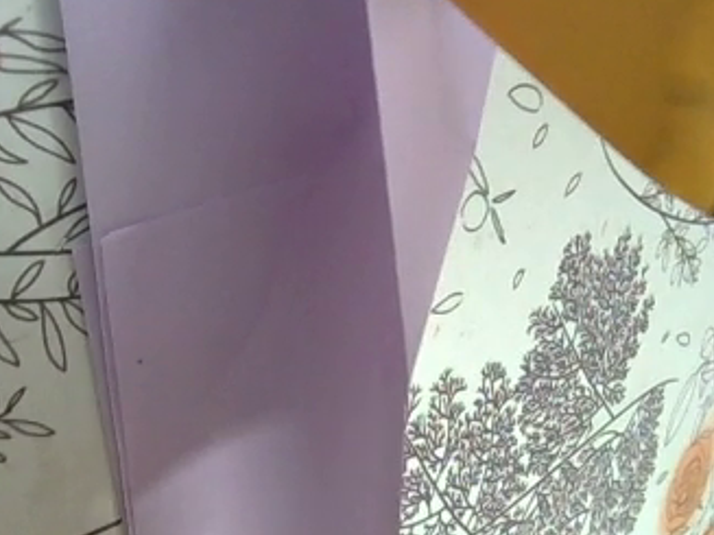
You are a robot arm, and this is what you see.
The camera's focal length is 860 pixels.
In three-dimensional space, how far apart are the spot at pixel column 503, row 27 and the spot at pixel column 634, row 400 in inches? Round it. 5 inches
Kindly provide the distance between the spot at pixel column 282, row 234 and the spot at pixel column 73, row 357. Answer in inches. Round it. 1 inch
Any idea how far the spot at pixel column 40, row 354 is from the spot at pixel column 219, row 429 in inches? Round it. 1 inch
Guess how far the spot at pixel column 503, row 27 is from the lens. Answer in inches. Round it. 3 inches
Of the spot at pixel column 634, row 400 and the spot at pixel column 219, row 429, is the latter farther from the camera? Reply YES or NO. NO
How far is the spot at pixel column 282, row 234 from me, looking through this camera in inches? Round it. 4 inches
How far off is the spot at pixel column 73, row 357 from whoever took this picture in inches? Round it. 4 inches
